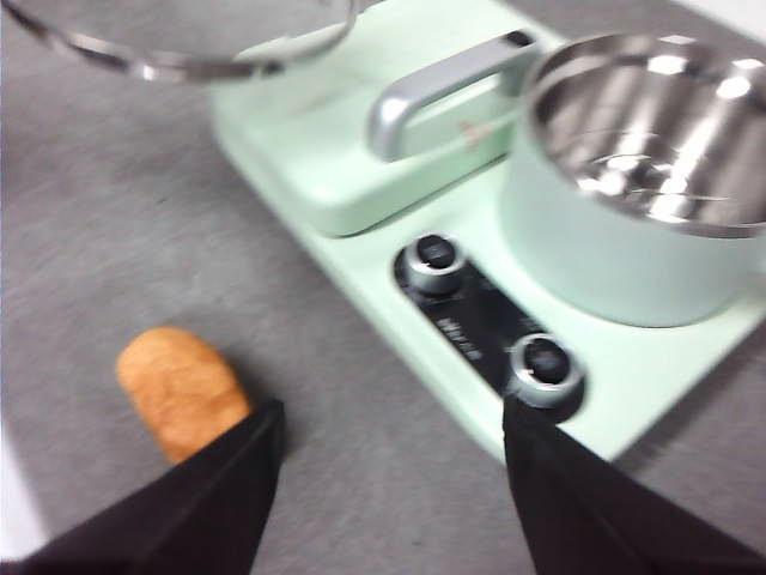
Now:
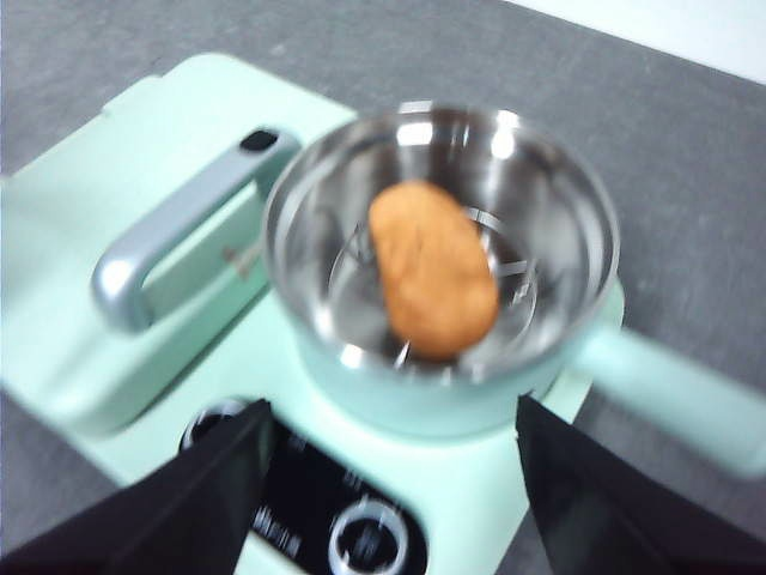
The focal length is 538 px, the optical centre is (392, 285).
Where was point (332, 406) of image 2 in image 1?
[519, 269]
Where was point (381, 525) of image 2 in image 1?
[561, 351]
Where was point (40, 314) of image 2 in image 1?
[313, 131]
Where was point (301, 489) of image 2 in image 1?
[485, 317]
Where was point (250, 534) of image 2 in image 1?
[438, 332]
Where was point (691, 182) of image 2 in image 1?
out of view
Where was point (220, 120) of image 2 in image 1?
[470, 32]
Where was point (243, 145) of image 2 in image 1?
[508, 38]
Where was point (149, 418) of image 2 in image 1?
[371, 235]
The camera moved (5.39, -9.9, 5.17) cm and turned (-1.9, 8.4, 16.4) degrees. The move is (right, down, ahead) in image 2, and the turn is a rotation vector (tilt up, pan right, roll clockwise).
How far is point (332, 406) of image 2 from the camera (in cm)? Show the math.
In image 1: (519, 269)
Lens distortion: small
Corrected for the turn = (519, 269) rotated by (1.9, -8.4, -16.4) degrees = (427, 228)
Disparity in y = 228 - 406 = -178 px
Pixels from centre = 228 - 285 = -57 px
Depth = (focal length * move down - pixels from centre * move ahead) / disparity = (538 * (-9.9) - (-57) * 5.17) / (-178) = (-5326.2 - (-294.69)) / (-178) = -5031.51 / (-178) = 28.3 cm
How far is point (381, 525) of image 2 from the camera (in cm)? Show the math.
In image 1: (561, 351)
Lens distortion: small
Corrected for the turn = (561, 351) rotated by (1.9, -8.4, -16.4) degrees = (487, 294)
Disparity in y = 294 - 525 = -231 px
Pixels from centre = 294 - 285 = 9 px
Depth = (focal length * move down - pixels from centre * move ahead) / disparity = (538 * (-9.9) - 9 * 5.17) / (-231) = (-5326.2 - 46.53) / (-231) = -5372.73 / (-231) = 23.3 cm
